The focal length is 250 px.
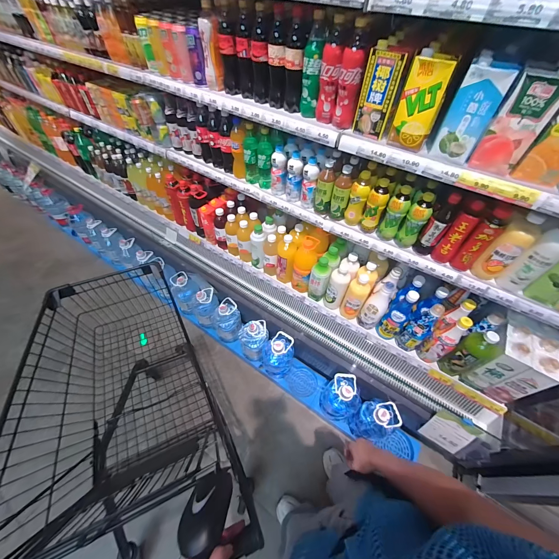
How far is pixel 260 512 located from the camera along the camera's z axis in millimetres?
1010

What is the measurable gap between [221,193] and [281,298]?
68.8 centimetres

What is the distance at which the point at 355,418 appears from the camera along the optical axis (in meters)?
1.16

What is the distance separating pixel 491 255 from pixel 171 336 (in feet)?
3.89

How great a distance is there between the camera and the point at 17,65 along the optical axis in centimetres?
157.1

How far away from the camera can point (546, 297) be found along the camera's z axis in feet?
2.46

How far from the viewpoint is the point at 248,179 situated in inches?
44.81

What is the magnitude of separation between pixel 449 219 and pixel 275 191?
25.67 inches

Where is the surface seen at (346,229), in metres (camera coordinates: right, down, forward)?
(0.265, -0.199, 0.995)

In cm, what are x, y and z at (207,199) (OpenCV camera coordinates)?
(-39.1, -43.5, 137.1)

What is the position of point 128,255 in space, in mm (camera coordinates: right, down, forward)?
(-964, -155, 1602)

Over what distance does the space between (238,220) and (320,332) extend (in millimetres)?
709

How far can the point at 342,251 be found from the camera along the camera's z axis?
48.80 inches

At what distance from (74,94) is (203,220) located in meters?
1.06

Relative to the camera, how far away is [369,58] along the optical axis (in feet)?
2.07

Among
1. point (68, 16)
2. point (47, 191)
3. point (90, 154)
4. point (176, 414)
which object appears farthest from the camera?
point (47, 191)

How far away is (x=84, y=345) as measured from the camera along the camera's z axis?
36.00 inches

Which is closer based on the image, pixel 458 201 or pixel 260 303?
pixel 458 201

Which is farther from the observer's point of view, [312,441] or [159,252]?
[159,252]

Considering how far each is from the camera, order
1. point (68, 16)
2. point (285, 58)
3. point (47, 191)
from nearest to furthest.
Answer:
point (285, 58) < point (68, 16) < point (47, 191)

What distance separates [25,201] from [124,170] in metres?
1.19

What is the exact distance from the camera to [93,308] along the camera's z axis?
0.95m

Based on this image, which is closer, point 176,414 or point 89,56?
point 176,414
